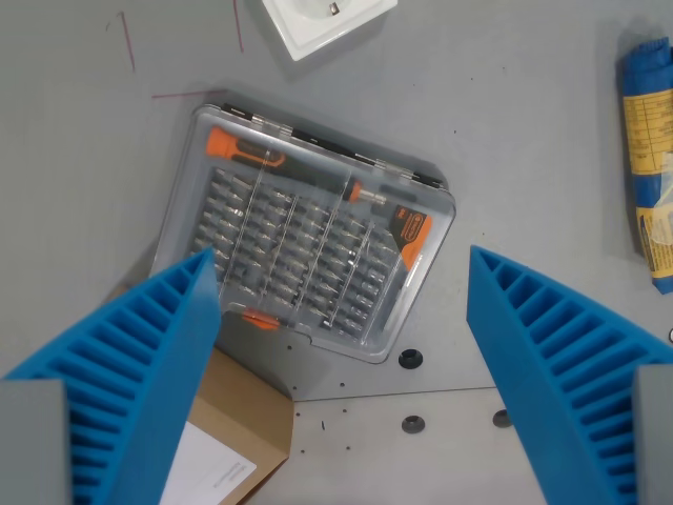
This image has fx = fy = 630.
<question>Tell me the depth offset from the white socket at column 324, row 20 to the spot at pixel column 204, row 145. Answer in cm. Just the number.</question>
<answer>6.1</answer>
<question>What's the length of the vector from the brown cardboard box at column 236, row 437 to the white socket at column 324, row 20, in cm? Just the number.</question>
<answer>26.4</answer>
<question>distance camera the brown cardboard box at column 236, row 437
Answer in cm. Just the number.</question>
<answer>42.1</answer>
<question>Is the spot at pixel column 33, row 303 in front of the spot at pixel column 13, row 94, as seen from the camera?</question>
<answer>No</answer>
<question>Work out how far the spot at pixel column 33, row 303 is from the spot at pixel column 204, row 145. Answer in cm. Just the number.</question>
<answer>17.7</answer>
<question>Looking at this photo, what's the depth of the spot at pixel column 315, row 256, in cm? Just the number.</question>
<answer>41.4</answer>
